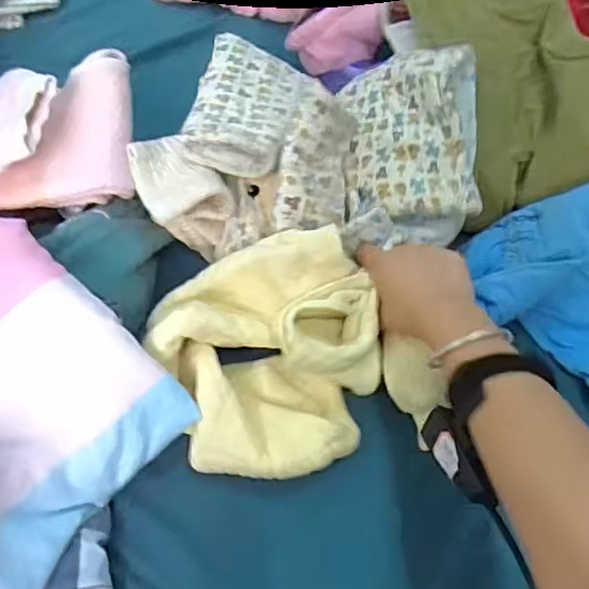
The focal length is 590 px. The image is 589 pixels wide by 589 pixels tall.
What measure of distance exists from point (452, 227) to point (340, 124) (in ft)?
0.47

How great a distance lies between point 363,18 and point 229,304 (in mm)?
414

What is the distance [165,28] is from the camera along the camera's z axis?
95.7 cm

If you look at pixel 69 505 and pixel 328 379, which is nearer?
pixel 69 505

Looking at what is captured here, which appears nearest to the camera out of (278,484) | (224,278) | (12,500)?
(12,500)

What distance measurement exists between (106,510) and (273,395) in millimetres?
165

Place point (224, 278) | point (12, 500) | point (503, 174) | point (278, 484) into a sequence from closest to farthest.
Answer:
point (12, 500) → point (278, 484) → point (224, 278) → point (503, 174)

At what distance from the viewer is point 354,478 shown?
0.49 m

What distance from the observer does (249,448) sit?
0.48 m

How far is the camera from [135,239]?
0.57 metres

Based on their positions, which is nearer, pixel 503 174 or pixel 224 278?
pixel 224 278

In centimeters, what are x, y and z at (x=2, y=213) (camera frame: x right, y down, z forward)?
(-26.2, -7.3, 53.2)

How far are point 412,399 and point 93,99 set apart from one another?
40.5 cm

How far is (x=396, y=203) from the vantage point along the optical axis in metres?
0.55

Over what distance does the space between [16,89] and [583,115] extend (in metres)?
0.52

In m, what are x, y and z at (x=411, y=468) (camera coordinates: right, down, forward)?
(0.095, 0.141, 0.480)

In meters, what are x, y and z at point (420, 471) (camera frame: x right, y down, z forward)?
(0.101, 0.142, 0.477)

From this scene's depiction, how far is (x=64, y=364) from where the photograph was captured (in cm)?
46.2

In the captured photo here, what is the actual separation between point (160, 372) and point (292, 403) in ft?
0.40

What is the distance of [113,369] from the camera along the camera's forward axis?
1.536 feet

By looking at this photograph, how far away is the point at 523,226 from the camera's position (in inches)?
22.29

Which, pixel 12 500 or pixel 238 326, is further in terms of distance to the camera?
pixel 238 326

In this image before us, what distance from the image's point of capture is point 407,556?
1.481 feet
